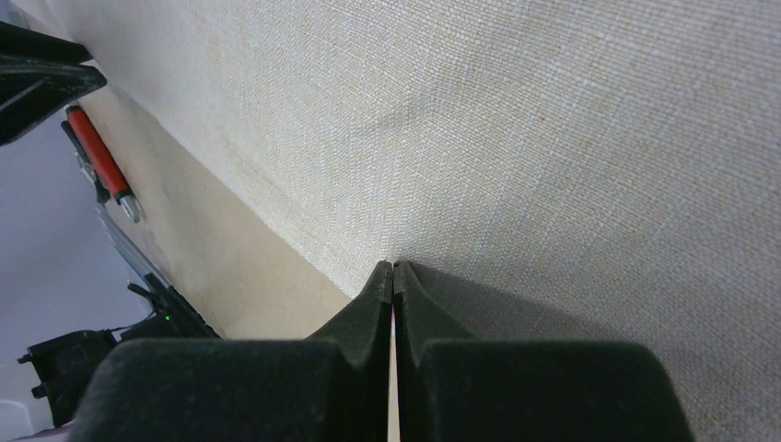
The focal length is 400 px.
Input: If this photo were cropped to just its left half, would most of the cloth at (x=527, y=145) survive the crop?
Output: No
Input: In the camera image, with column numbers increasing rightward, does the red handle at (x=112, y=179) have a smaller or larger column number than the gripper?
Output: Smaller
Input: For 'the gripper does not have the red handle at (x=112, y=179) on its ___ side' to be inaccurate in the camera view, which word goes in the blank, left or right?
Output: Left
